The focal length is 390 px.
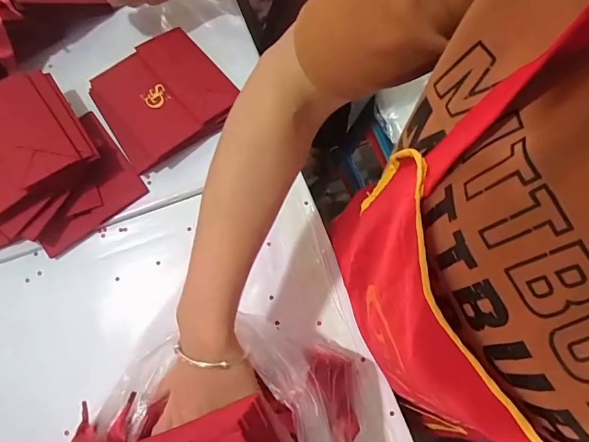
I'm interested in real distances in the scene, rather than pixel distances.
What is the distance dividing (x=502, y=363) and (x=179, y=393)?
25.4 centimetres

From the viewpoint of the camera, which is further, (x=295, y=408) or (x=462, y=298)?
(x=295, y=408)

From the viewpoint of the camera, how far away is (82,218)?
0.47 metres

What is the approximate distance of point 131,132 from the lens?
48.4cm

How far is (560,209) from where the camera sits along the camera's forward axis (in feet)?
0.49

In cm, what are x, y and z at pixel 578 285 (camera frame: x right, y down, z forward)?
(10.4, 2.3, 14.8)

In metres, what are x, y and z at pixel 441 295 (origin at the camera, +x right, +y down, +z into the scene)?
(0.079, 0.040, 0.216)

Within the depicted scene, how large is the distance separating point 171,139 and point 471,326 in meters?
0.40

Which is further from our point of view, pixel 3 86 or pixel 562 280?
pixel 3 86

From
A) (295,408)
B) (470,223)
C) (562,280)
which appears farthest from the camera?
(295,408)

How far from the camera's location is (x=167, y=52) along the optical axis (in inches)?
19.72

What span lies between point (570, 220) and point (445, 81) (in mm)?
83

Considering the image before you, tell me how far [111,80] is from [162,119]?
0.08 metres

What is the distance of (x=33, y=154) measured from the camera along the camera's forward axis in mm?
421

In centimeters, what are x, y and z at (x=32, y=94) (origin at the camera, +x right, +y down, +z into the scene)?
(-30.4, -14.7, 44.7)

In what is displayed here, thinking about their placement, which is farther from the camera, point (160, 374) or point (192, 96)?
point (192, 96)

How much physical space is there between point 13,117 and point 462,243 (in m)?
0.49

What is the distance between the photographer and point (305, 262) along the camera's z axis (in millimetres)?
479

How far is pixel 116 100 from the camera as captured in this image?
1.593ft

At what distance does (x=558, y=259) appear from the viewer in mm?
151

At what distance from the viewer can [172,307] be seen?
475mm

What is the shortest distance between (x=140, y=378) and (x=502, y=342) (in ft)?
0.92

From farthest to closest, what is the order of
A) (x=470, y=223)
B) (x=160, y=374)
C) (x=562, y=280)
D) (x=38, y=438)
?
(x=38, y=438) > (x=160, y=374) > (x=470, y=223) > (x=562, y=280)
